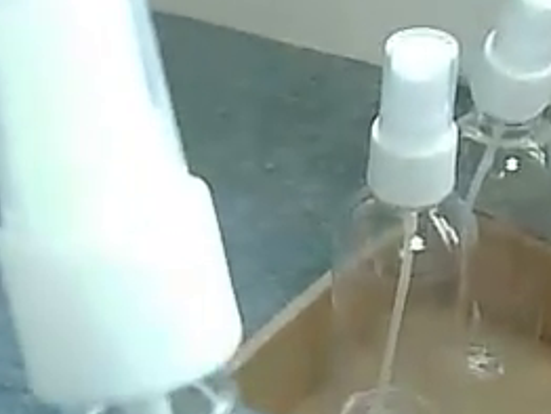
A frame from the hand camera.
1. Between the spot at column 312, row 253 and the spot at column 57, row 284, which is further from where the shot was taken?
the spot at column 312, row 253
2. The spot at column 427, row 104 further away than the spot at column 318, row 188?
no
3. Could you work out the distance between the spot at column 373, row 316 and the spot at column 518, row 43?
0.088 metres
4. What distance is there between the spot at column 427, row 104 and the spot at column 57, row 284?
0.155 metres
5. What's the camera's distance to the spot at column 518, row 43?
0.264 metres
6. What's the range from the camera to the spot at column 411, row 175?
0.247 metres
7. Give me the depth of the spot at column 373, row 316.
0.288 metres
